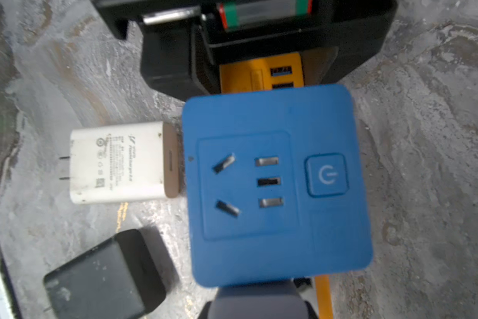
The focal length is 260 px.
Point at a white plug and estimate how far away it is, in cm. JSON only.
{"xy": [122, 158], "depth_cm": 15.4}
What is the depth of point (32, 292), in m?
0.175
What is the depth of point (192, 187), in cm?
8.3
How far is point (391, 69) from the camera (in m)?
0.182
